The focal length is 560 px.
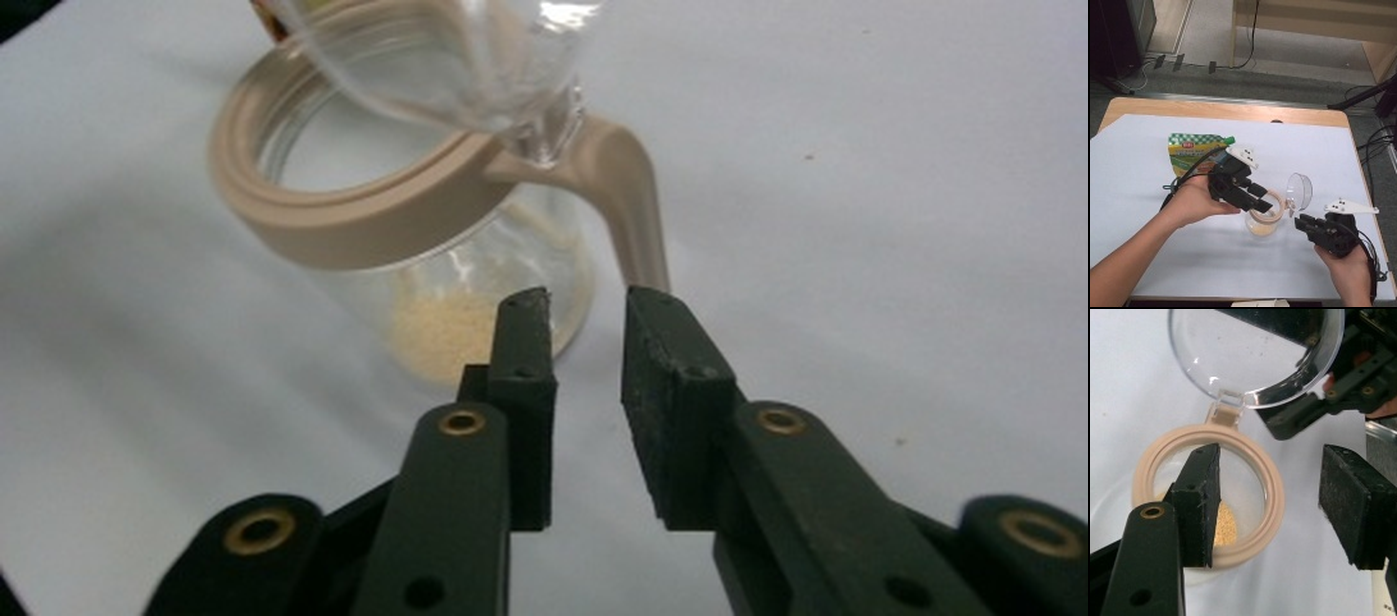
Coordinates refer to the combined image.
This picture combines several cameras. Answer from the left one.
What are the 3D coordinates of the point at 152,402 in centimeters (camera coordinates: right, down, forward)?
(-15.6, 3.7, 22.2)

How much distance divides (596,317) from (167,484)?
0.544 ft

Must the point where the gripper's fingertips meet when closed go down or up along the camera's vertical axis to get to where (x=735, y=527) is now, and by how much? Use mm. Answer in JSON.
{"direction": "down", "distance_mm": 20}

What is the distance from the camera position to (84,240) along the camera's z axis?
29.0 cm

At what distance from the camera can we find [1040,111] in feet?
0.60

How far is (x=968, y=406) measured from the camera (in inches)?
5.74

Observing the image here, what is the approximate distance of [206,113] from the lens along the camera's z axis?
0.32 meters

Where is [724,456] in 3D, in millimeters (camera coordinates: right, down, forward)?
(25, 20, 75)

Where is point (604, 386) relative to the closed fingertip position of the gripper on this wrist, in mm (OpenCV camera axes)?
(11, 16, 62)

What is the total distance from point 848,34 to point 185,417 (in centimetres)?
30.2

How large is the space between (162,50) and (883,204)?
43.9cm

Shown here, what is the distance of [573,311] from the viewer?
19.0 centimetres

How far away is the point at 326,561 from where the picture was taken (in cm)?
6.0

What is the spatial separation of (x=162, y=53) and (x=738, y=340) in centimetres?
41.7

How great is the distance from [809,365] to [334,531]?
0.14m

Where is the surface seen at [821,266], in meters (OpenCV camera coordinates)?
(0.090, -0.014, 0.177)

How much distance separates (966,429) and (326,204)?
0.543 feet

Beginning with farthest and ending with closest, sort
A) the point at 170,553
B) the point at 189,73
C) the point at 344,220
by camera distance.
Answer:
the point at 189,73 → the point at 170,553 → the point at 344,220

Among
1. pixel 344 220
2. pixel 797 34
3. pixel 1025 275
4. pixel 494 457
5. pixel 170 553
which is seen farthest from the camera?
pixel 797 34

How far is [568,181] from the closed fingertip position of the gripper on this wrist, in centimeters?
3.5

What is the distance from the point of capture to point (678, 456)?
78 mm

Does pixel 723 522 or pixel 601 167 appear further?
pixel 601 167

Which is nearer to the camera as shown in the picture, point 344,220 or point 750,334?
point 344,220

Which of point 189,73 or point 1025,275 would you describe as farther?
point 189,73

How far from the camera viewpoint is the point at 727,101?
0.730 ft

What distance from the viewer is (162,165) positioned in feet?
1.00

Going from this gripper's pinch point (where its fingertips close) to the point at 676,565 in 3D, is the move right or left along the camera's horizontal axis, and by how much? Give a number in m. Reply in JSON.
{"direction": "right", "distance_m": 0.026}
